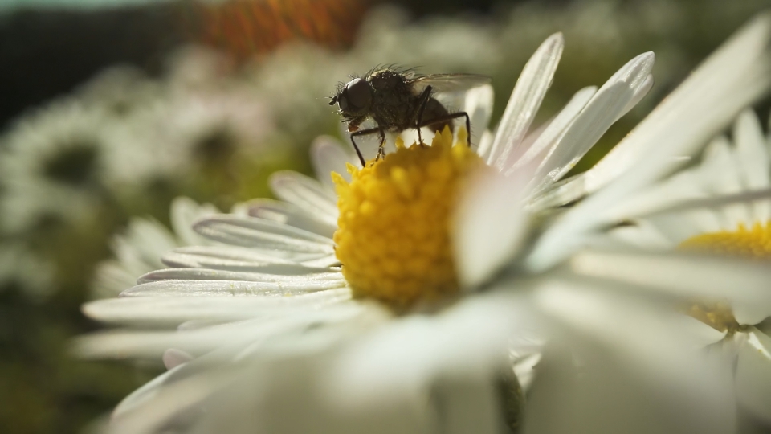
<question>Can you tell how far point 671,363 is from the camera in cm?</question>
<answer>I'd estimate 2.7 centimeters.</answer>
<question>Is distance camera to point 549,158 smaller than 1.8 centimeters?</question>
<answer>no</answer>
<question>Compute the norm of the vector from the white petal at 208,334 to point 499,234. In cm, please.</question>
<answer>roughly 1.1 centimeters</answer>
<question>Where along the depth axis is the white petal at 208,334, counting from the camera in cm?</question>
<answer>It's 3.2 centimeters away.</answer>
<question>Tell me the distance from the camera to point 499,234. In cm, please.</question>
<answer>3.1 centimeters.</answer>
<question>Does point 581,253 fall at a range of less than 1.7 centimeters from the camera?</question>
<answer>no</answer>
